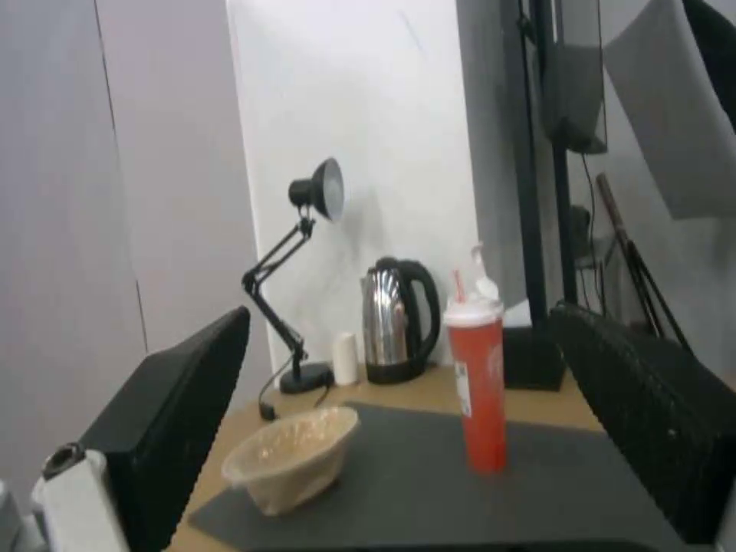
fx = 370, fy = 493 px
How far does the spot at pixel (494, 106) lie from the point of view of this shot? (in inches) 39.7 inches.
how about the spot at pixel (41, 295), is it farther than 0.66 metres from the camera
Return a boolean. True
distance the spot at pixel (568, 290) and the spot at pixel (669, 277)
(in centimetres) 189.6 centimetres.
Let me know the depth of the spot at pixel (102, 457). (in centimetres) 6.9 centimetres.
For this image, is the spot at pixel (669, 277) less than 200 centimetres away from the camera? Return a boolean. False
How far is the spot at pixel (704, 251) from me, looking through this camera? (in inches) 99.3 inches.
